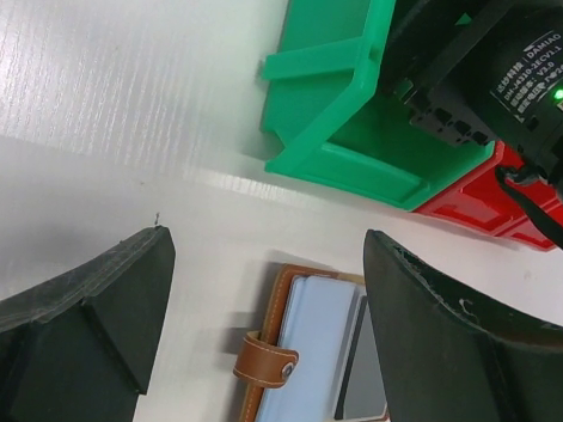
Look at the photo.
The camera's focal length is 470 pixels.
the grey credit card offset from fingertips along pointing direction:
1.0cm
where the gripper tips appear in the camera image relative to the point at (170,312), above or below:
above
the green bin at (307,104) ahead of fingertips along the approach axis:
9.1cm
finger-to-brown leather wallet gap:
11.9cm
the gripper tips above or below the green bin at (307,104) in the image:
below
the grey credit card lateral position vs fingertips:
6.2cm to the right
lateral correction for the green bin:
right
